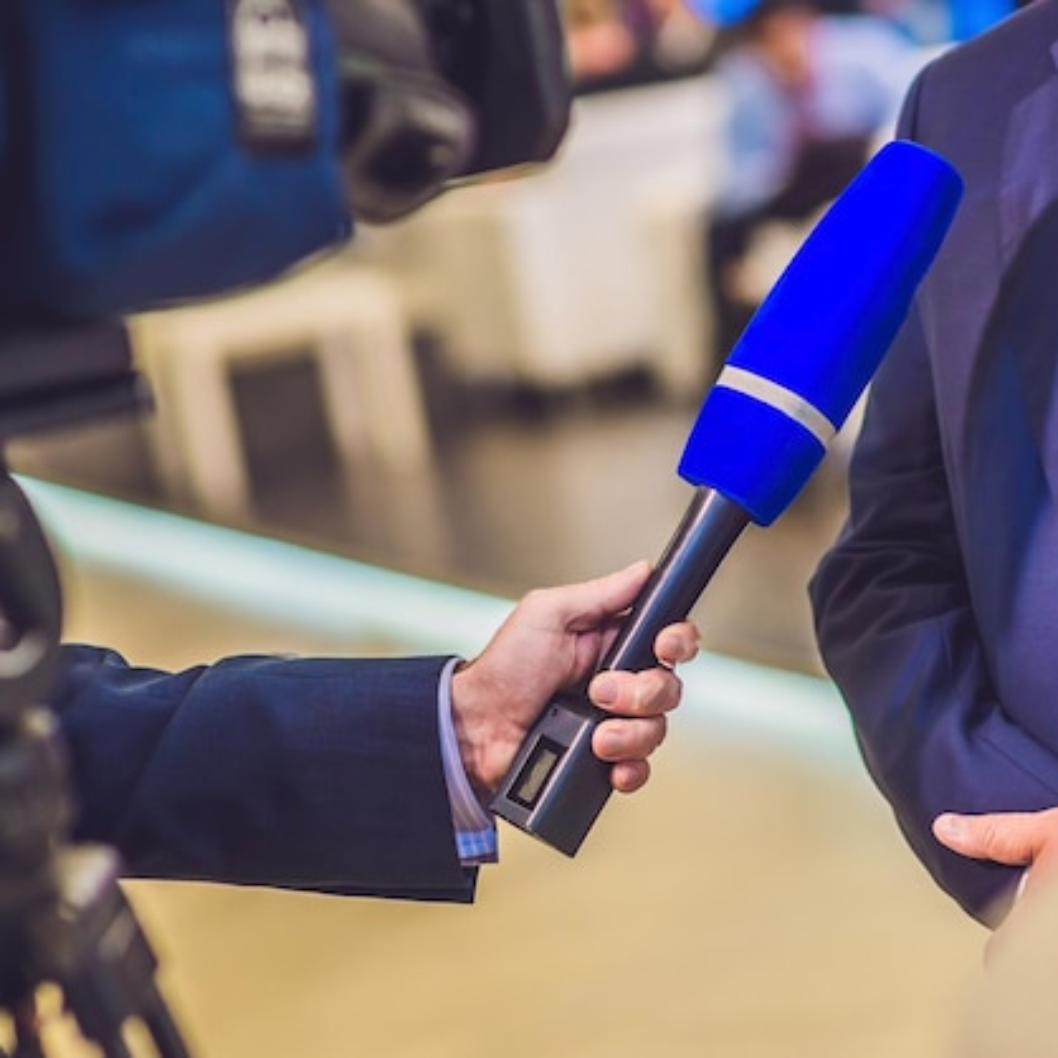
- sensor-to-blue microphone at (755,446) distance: 1.50m
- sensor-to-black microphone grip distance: 1.50m
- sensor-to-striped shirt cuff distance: 1.56m
